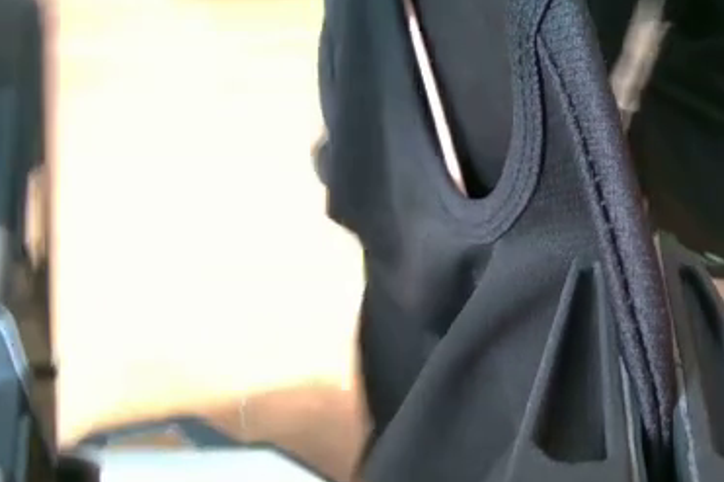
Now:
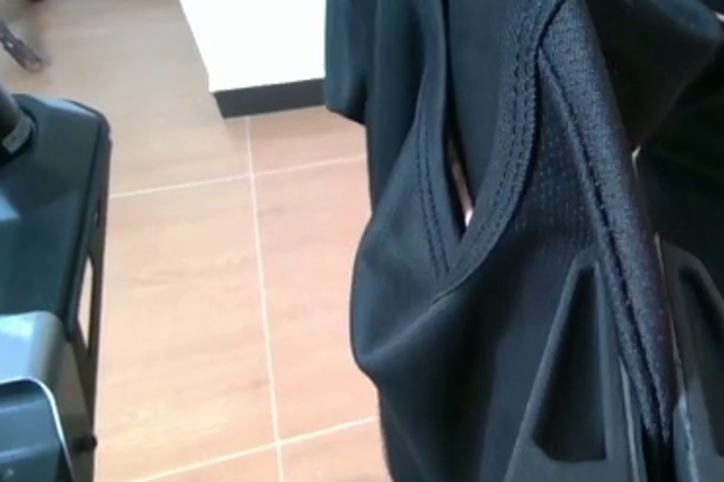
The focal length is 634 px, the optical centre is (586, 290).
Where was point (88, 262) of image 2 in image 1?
[34, 170]
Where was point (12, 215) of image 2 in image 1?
out of view
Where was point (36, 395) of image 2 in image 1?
out of view
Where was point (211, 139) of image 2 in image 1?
out of view
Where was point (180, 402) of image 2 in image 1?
[129, 286]
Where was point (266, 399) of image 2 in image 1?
[221, 287]
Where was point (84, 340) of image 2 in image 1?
[35, 256]
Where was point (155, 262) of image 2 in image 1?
[93, 131]
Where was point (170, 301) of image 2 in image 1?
[113, 176]
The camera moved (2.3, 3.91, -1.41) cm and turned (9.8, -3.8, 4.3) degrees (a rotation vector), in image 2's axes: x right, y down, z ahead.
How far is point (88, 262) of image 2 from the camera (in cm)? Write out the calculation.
In image 1: (34, 170)
Lens distortion: too large to triangulate
Estimated depth ≈ 43.8 cm
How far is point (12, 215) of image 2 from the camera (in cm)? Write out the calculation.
In image 1: out of view, so can't triangulate
Estimated depth ≈ 42.2 cm
